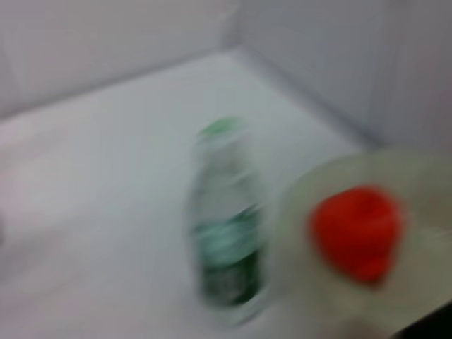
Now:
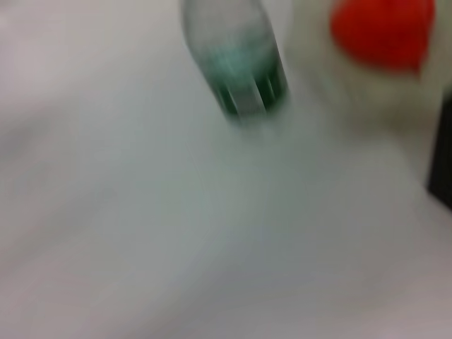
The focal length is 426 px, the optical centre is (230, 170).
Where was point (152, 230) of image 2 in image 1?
out of view
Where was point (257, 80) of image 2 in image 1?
[237, 270]
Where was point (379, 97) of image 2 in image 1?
[342, 306]
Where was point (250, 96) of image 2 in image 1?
[227, 282]
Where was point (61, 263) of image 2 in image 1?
out of view
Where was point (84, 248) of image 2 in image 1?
out of view
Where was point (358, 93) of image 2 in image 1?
[323, 298]
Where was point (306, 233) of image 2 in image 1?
out of view
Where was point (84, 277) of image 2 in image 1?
out of view
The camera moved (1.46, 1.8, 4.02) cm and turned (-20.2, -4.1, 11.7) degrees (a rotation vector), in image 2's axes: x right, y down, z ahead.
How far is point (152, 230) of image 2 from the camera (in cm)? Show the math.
Match in image 1: out of view, so can't triangulate
Depth by eye: about 34.2 cm
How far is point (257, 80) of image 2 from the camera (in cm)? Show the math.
Match in image 1: (237, 270)
Lens distortion: small
With the camera's turn undone = (237, 270) rotated by (20.2, 4.1, -11.7) degrees = (272, 112)
Disparity in y = 112 - 80 = 32 px
Pixels from centre = 112 - 170 = -58 px
Depth = (focal length * move down - pixels from centre * move ahead) / disparity = (426 * 1.8 - (-58) * 4.02) / 32 = (766.8 - (-233.16)) / 32 = 999.96 / 32 = 31.2 cm
